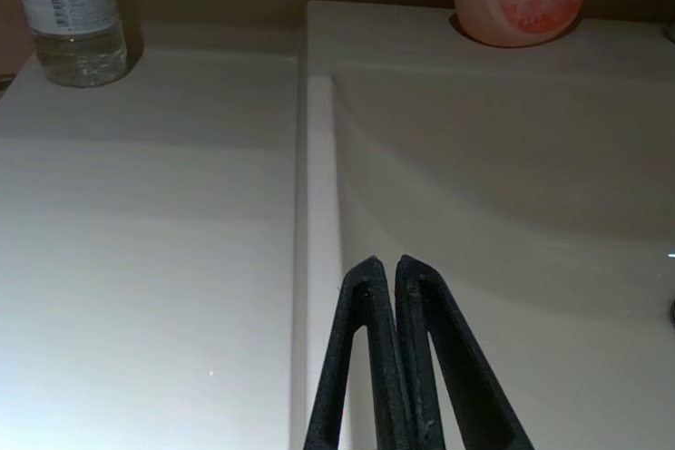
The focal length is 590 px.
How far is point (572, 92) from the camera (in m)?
0.412
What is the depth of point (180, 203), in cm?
37.7
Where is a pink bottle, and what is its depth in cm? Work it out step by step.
Location: (520, 4)
Edges: (456, 8), (580, 8)
Apparent size = 580 - 456 = 124 px
True size: about 9.3 cm
Distance from the camera = focal length * true size / apparent size = 590 * 9.3 / 124 = 44.2 cm
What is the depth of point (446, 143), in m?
0.428
